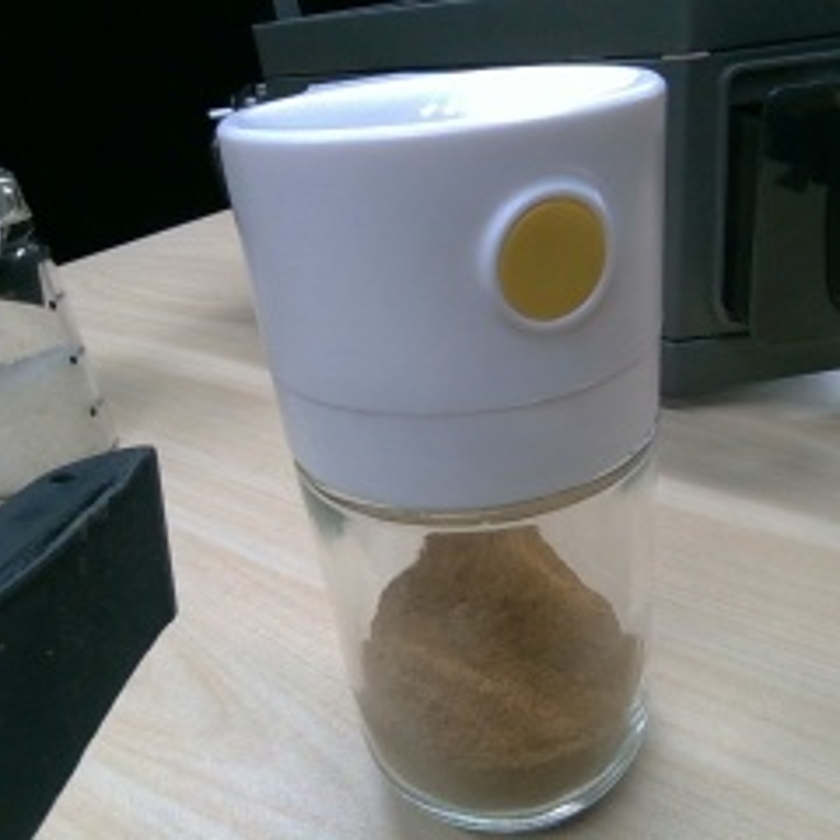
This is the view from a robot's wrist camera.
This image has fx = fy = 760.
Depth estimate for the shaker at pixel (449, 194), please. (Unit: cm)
8.2cm, roughly.

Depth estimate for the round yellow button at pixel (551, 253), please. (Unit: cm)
8.7cm, roughly.

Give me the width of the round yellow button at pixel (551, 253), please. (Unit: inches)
I'd put it at 0.6in.

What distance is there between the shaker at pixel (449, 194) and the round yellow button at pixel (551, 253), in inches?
That's roughly 0.5in.

